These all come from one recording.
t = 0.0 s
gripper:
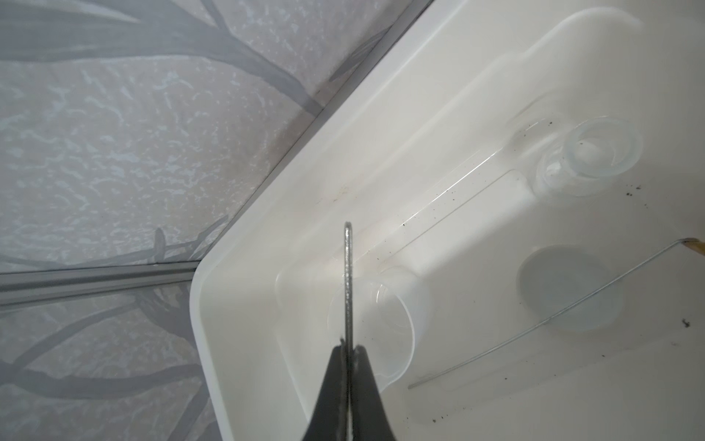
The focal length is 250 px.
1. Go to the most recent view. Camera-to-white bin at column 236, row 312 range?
19.6 centimeters.
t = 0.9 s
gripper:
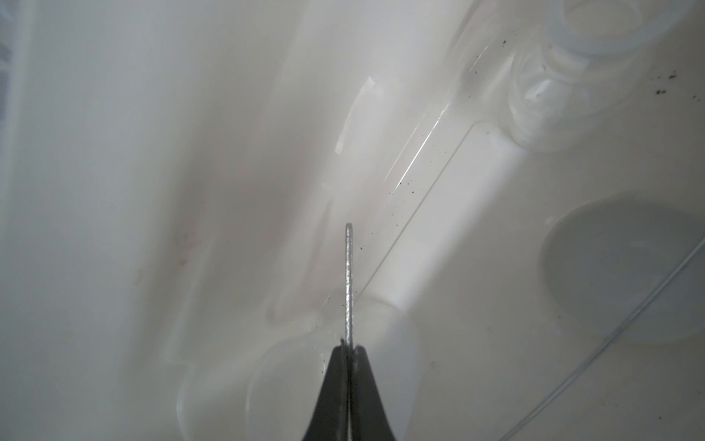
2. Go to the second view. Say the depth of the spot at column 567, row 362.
14.0 centimeters.
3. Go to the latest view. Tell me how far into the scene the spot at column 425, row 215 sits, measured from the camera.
17.6 centimeters.
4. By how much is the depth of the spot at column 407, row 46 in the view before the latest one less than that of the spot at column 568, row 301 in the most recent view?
2.3 centimeters.
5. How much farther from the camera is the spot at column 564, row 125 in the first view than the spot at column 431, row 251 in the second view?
3.7 centimeters.
